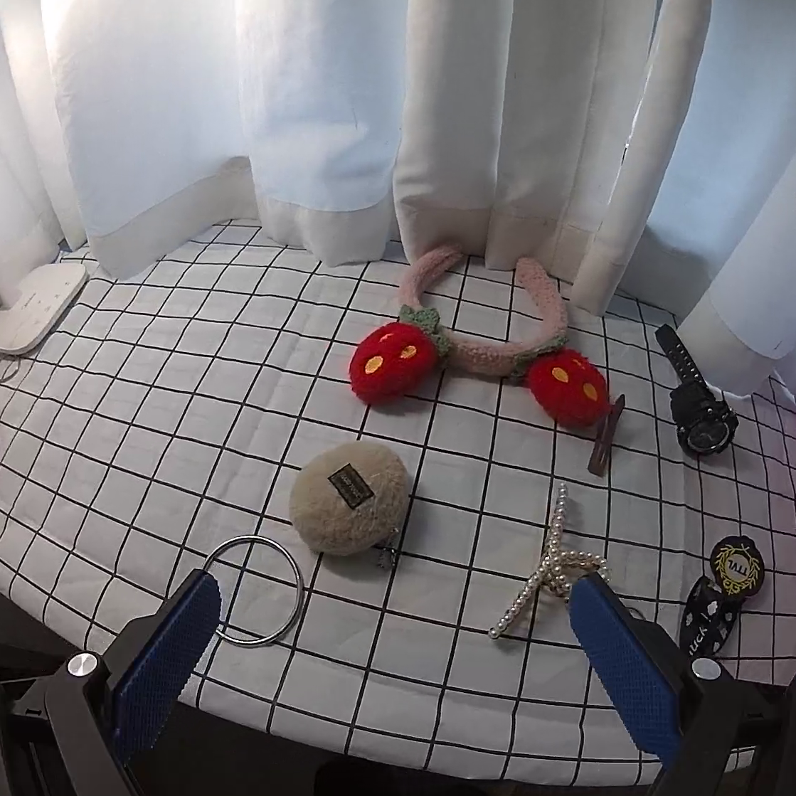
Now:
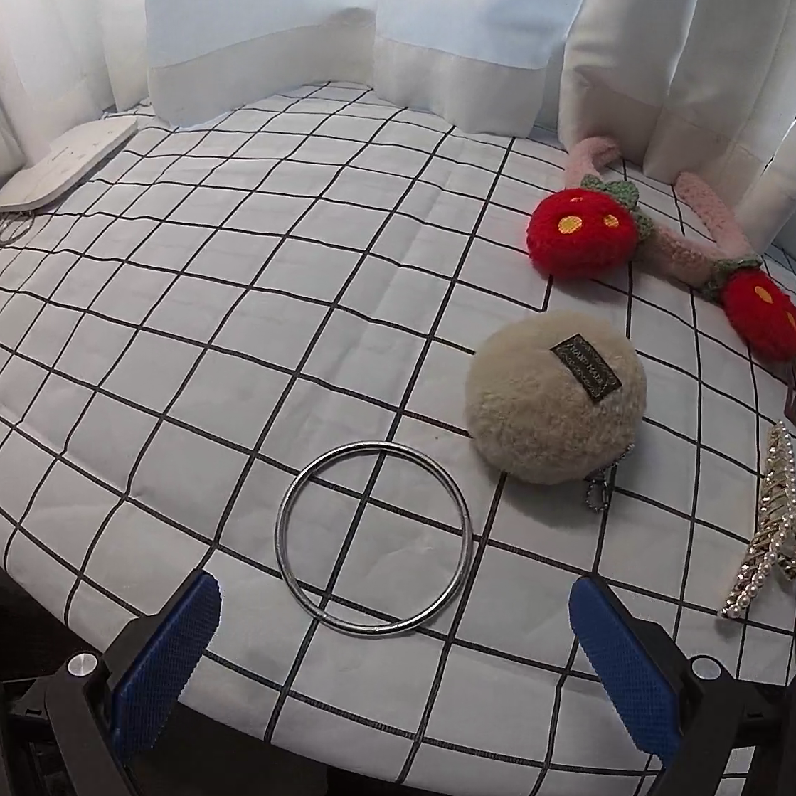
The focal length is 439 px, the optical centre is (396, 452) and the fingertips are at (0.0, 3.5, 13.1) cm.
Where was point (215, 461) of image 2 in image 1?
[162, 552]
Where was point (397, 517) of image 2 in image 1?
[260, 579]
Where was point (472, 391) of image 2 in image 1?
[290, 505]
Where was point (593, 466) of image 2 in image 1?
[365, 544]
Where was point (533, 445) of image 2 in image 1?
[319, 536]
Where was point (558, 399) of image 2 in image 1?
[328, 509]
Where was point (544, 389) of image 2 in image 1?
[320, 504]
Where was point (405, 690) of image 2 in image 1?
[267, 676]
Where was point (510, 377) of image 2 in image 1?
[305, 497]
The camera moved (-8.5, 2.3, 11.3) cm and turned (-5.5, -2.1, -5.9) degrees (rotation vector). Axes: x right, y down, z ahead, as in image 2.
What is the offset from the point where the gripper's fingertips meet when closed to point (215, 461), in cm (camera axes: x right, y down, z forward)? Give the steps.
In image 1: (162, 552)
Lens distortion: too large to triangulate
Estimated depth ≈ 16.7 cm
Right of the camera ≈ -7.3 cm
Down from the camera ≈ 0.4 cm
From the fingertips = (right, down, depth) - fingertips = (-7.3, 0.4, 16.7) - (0.0, 3.5, 13.1) = (-7.3, -3.1, 3.6) cm
Between the fingers? no
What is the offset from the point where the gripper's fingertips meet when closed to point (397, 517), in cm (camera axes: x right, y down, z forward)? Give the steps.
In image 1: (260, 579)
Lens distortion: too large to triangulate
Estimated depth ≈ 16.3 cm
Right of the camera = (x - centre x) · depth / focal length = (397 - 396) · 16.3 / 439 = 0.0 cm
Down from the camera = (y - centre y) · depth / focal length = (517 - 452) · 16.3 / 439 = 2.4 cm
From the fingertips = (right, down, depth) - fingertips = (0.0, 2.4, 16.3) - (0.0, 3.5, 13.1) = (0.0, -1.1, 3.2) cm
Between the fingers? no
